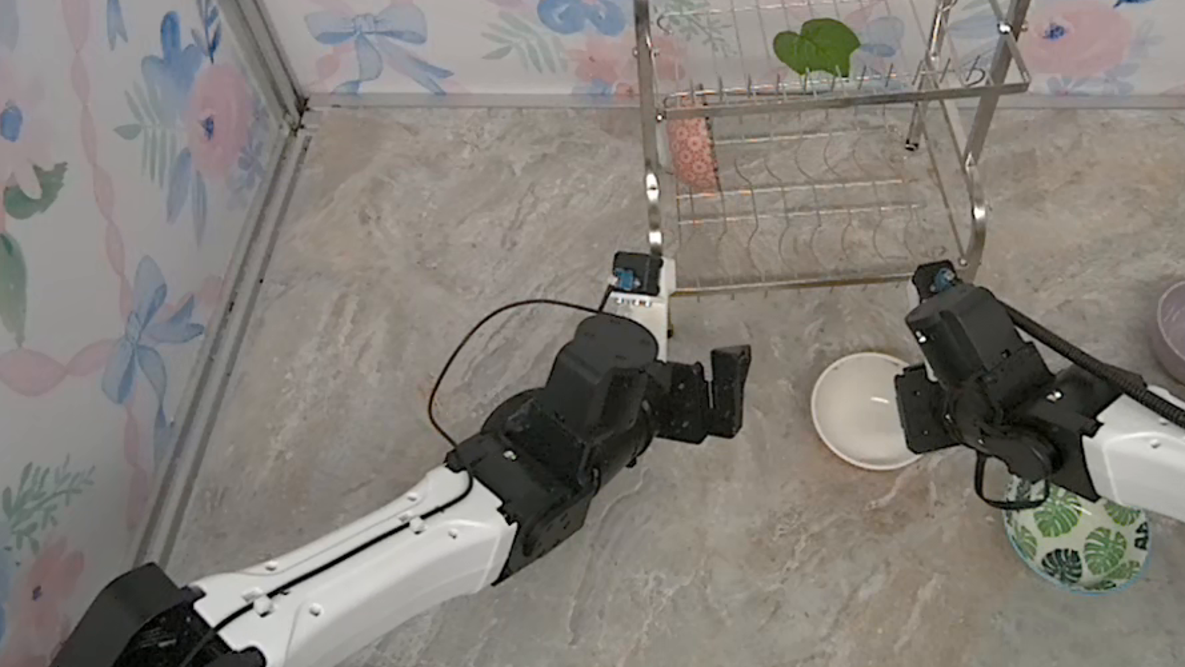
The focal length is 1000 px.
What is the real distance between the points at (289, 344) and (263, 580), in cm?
59.4
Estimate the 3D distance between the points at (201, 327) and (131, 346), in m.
0.14
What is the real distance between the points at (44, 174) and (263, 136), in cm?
42.2
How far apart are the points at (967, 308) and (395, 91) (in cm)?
83.8
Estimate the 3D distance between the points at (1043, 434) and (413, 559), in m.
0.39
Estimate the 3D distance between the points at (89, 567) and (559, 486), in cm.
52.7
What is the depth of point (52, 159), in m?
0.83
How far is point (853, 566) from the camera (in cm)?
87.6
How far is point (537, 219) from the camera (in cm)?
112.3
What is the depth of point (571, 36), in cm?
119.9
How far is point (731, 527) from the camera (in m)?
0.90
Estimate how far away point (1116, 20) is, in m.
1.19
